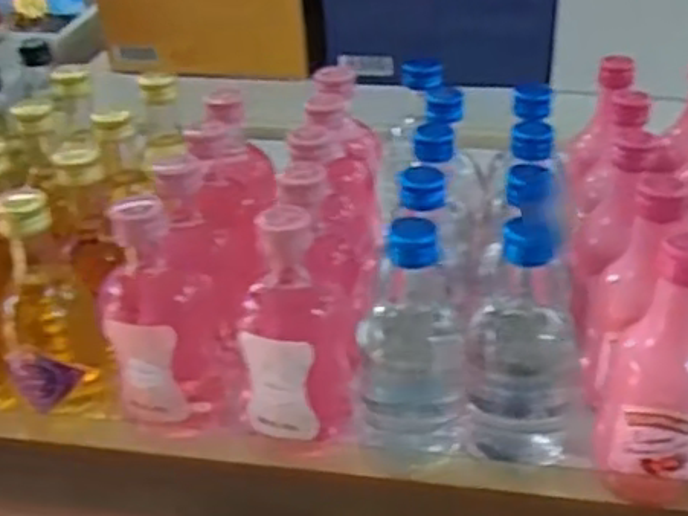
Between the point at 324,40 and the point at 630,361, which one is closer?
the point at 630,361

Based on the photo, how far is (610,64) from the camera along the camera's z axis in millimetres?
421

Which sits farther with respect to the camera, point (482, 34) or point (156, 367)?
point (482, 34)

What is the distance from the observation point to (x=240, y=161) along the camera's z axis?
0.41 m

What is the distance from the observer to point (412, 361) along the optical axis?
33.1 cm

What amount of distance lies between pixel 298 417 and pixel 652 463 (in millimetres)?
129

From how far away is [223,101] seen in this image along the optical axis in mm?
404

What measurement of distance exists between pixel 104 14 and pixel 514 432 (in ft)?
1.71

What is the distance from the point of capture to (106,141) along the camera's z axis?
0.40 m

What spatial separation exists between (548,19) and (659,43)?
7.7cm

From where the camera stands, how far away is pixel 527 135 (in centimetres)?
36.6

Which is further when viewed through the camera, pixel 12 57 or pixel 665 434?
pixel 12 57

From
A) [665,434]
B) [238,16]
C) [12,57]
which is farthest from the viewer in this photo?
[12,57]

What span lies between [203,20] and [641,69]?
1.208ft

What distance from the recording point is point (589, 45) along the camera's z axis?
0.62 m

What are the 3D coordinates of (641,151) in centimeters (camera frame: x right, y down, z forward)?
(11.9, -4.2, 35.1)

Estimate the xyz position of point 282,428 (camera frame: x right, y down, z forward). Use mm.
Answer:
(-23, 65, 339)

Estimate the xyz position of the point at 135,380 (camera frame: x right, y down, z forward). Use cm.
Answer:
(-8.3, 4.9, 35.0)

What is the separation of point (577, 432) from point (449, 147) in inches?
5.01

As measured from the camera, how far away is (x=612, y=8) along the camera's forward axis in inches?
23.67

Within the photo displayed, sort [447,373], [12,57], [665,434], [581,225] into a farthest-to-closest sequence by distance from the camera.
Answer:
[12,57] > [581,225] > [447,373] > [665,434]

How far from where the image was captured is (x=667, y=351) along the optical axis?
29.7cm

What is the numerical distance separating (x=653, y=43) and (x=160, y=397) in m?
0.43
